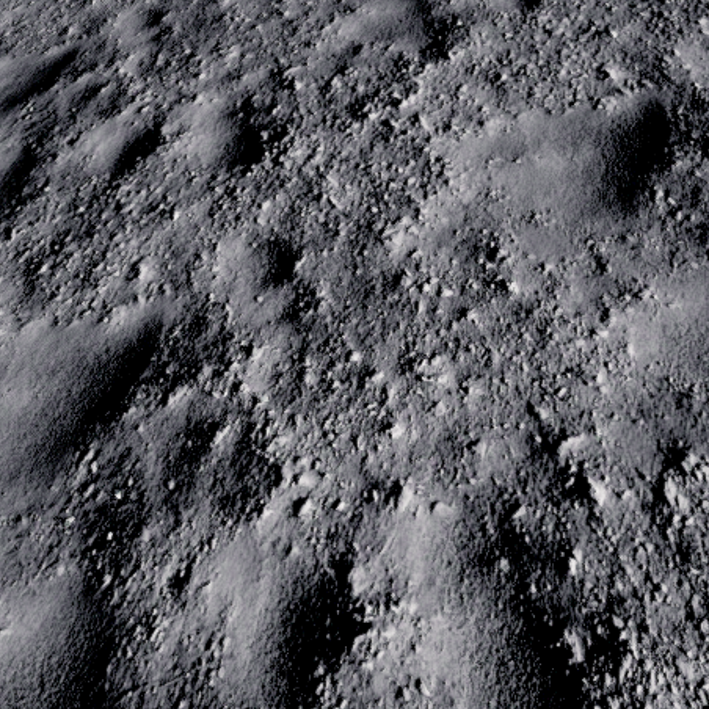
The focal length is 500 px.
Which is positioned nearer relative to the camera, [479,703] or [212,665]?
[479,703]

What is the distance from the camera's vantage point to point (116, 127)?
4571 mm

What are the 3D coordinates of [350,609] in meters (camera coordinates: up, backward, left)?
(-1.22, -2.46, 0.02)

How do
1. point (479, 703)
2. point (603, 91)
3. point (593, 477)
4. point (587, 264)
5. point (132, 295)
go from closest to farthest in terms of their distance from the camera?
point (479, 703) < point (593, 477) < point (587, 264) < point (132, 295) < point (603, 91)

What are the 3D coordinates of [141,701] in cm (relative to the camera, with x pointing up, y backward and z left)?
(-161, -236, 99)

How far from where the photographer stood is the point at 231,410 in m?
3.05

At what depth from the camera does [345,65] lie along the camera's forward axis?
4621mm

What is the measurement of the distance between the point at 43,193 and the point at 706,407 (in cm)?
512

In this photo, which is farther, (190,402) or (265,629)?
(190,402)

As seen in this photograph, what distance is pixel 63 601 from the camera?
261 cm

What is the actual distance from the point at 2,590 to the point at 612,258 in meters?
4.08

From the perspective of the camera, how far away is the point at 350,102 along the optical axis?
4342 mm

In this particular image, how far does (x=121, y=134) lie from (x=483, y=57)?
339cm

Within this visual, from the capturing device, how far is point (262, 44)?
495cm

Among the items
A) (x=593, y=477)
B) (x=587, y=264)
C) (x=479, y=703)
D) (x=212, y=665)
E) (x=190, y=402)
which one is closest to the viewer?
(x=479, y=703)

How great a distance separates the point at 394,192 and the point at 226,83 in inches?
88.8

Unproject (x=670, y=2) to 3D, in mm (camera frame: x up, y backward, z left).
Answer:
(3206, -4536, -2862)

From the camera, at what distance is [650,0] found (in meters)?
4.58

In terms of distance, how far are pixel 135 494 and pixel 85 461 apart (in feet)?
1.37

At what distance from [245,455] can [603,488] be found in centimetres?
191

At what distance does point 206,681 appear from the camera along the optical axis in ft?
7.80

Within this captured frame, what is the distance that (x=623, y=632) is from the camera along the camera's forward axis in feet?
7.59

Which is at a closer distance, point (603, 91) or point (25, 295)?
point (25, 295)
